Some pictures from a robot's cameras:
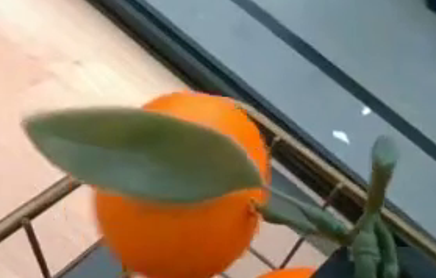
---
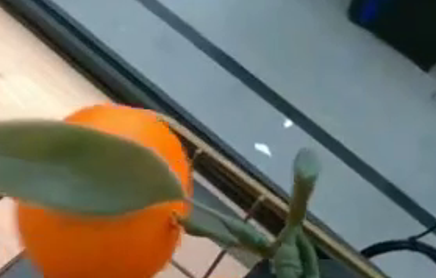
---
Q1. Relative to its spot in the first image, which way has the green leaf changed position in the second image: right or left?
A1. Left.

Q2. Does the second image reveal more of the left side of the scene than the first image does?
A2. No.

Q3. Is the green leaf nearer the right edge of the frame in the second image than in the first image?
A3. No.

